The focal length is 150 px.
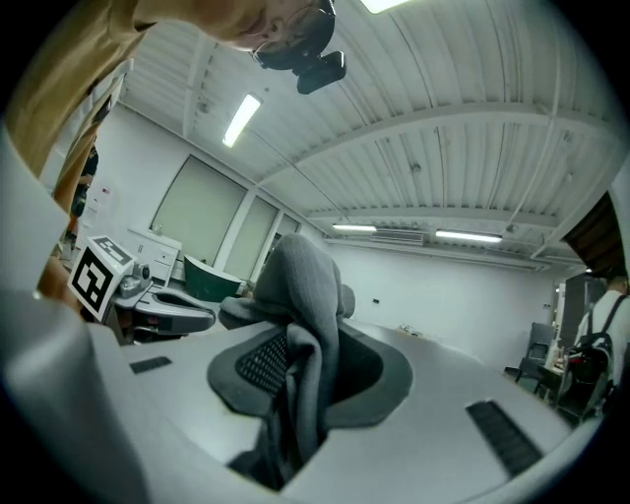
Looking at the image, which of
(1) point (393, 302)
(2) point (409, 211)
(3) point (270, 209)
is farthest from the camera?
(3) point (270, 209)

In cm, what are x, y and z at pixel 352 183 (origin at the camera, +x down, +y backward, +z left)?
(-109.1, -239.6, -67.5)

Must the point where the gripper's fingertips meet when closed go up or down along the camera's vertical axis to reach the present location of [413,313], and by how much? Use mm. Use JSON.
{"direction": "down", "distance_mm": 1495}

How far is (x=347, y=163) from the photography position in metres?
2.011

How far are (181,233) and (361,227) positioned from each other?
3884 millimetres

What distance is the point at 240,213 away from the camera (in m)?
3.195

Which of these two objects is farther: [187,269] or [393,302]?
[393,302]

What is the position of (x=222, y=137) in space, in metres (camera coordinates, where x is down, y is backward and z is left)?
(-1.973, -2.058, 1.631)

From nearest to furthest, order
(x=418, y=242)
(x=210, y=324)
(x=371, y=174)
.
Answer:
(x=210, y=324), (x=371, y=174), (x=418, y=242)

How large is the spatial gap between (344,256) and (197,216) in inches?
164.54

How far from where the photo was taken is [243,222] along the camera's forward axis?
3.379 m

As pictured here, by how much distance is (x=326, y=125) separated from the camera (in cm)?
149.3

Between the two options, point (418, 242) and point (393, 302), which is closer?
point (418, 242)

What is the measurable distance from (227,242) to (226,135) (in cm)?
221.3

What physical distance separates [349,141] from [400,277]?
10.881ft

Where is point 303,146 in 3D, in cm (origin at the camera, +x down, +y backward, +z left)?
(-148.3, -193.6, 14.7)

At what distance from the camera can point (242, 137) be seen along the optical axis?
2.004 metres

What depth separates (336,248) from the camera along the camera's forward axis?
5.104 metres

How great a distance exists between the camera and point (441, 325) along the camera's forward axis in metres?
2.394

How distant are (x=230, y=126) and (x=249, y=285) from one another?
2.847m

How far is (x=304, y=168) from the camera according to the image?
2.446m

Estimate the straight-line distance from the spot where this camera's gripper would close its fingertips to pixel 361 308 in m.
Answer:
4.240

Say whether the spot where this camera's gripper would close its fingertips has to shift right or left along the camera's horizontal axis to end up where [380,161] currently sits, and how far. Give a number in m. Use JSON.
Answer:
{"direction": "right", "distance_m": 0.912}

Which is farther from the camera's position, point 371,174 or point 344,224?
point 344,224

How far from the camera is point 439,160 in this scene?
1306 millimetres

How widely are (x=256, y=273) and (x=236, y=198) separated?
193.2 cm

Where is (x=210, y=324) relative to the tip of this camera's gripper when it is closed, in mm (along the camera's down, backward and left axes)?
(50, -54, 131)
